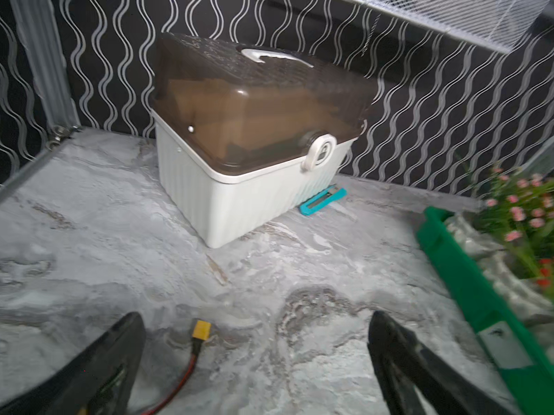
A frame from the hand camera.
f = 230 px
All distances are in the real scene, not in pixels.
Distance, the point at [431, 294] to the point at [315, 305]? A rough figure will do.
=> Approximately 8 inches
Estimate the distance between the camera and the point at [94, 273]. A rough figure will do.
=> Approximately 10 inches
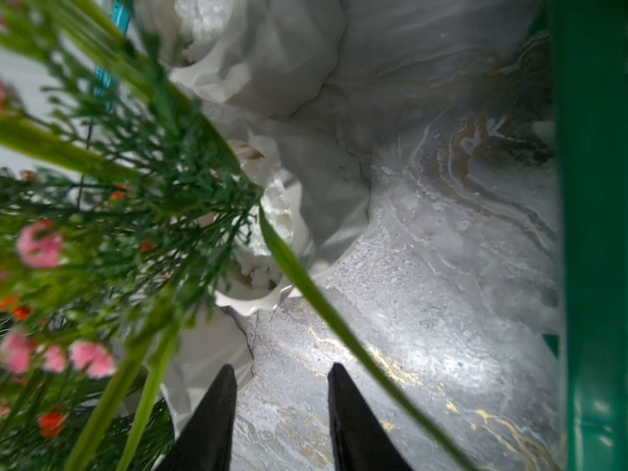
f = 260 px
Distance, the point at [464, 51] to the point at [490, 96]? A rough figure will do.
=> Approximately 1 inch
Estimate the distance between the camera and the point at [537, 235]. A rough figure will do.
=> Approximately 5 inches
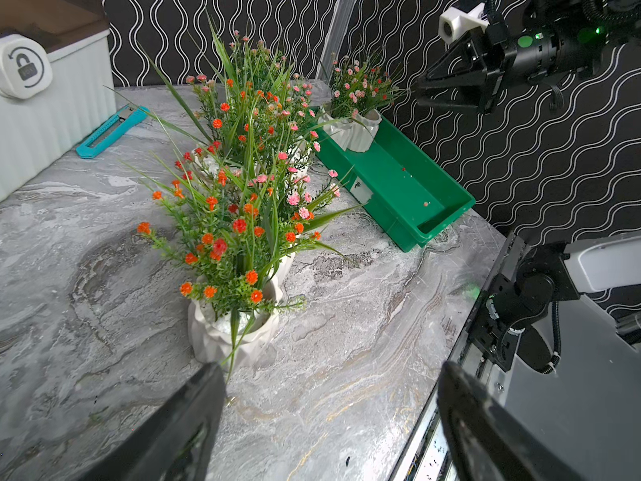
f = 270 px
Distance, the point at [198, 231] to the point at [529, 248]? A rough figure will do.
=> Approximately 31 inches
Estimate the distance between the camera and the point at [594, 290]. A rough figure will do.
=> Approximately 13 inches
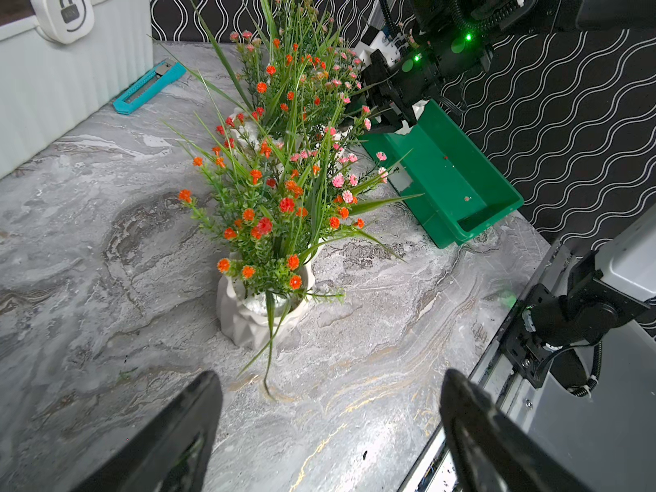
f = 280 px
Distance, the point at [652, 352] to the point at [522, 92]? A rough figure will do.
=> Approximately 23 inches
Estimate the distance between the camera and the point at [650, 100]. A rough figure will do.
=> Approximately 18 inches
